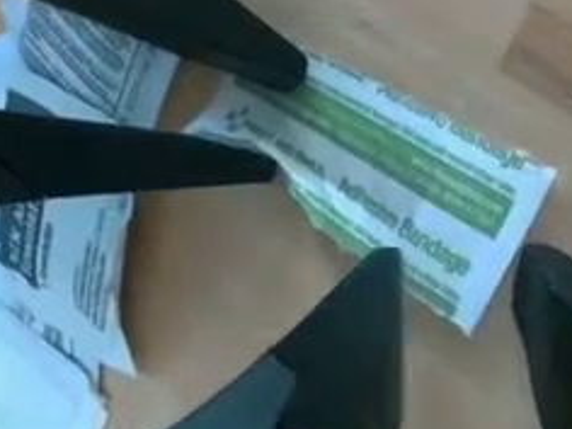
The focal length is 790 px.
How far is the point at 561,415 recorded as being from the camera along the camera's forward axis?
0.294 ft

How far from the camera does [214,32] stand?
0.116 meters

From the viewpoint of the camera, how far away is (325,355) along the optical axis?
7.5 cm

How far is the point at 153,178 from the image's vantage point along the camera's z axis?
11.9 centimetres

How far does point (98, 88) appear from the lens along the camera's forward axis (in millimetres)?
153

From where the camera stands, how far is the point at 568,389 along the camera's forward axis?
8.7cm
